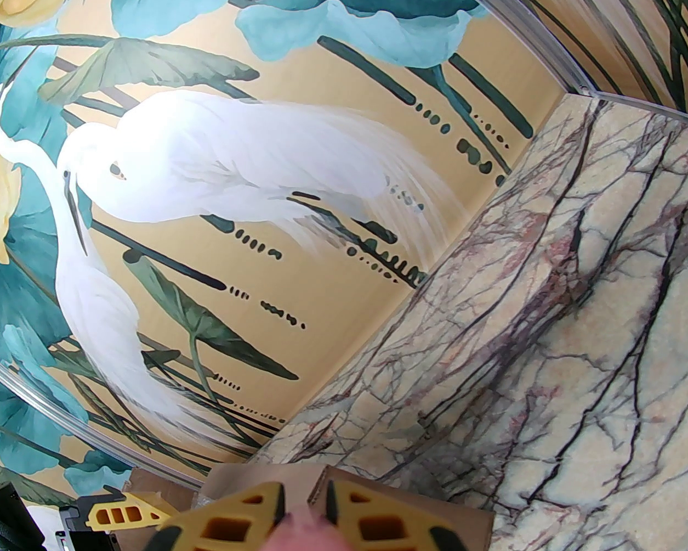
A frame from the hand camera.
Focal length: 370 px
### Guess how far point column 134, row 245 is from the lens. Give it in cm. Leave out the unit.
49.7

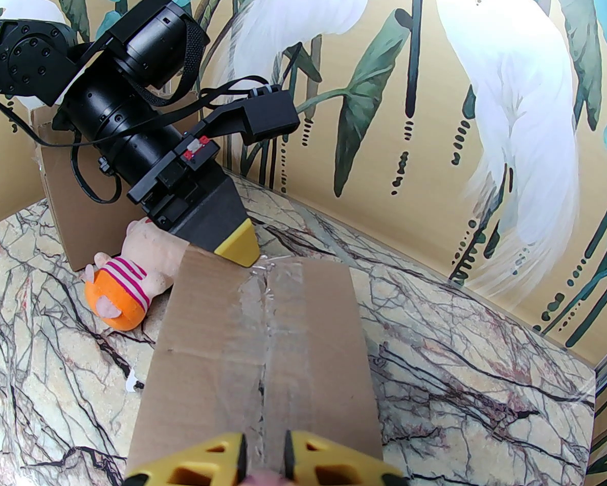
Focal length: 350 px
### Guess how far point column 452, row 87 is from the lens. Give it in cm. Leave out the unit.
43.2

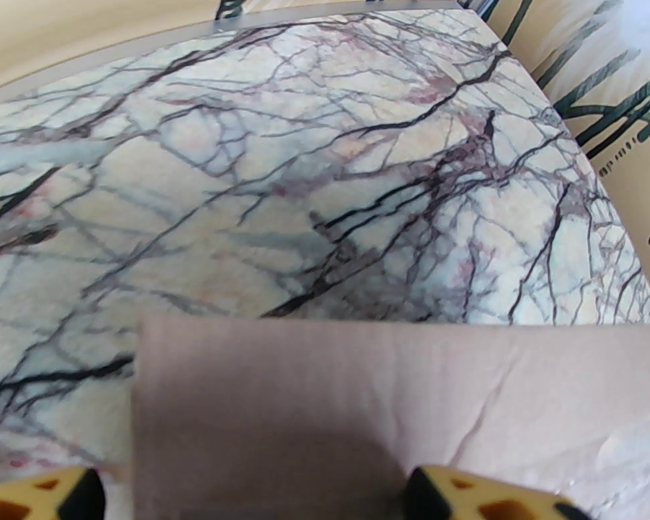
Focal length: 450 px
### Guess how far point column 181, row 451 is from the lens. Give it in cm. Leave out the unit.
8.5

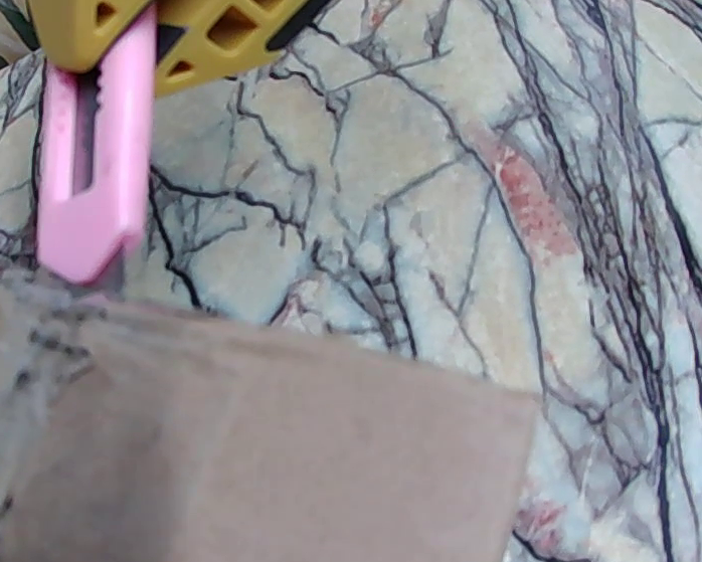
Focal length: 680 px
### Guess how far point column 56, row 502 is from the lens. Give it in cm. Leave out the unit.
8.7

